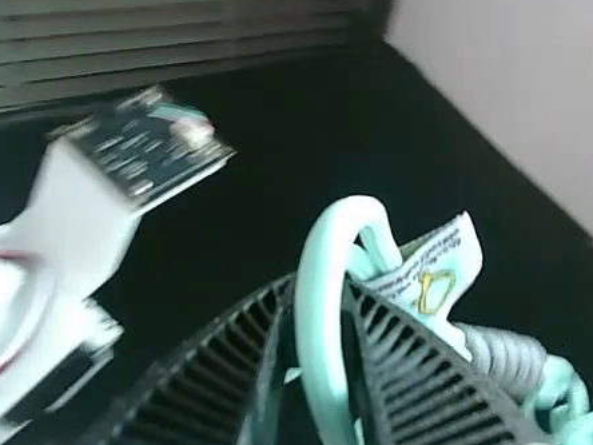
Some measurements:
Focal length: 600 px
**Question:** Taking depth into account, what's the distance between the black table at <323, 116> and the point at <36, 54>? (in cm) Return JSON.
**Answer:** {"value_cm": 26.8}

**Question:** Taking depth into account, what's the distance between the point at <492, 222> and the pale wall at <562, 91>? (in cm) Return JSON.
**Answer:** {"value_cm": 12.7}

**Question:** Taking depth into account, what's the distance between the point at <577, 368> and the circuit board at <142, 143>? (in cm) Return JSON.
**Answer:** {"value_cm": 36.5}

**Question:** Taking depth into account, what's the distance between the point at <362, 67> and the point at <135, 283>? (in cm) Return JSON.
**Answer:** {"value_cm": 36.2}

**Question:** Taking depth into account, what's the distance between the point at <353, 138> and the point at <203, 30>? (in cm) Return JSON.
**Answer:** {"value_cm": 19.5}

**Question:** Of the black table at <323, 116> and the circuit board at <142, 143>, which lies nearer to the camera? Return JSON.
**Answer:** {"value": "circuit board"}

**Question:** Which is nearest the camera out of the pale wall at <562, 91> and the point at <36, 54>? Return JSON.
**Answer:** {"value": "pale wall at <562, 91>"}

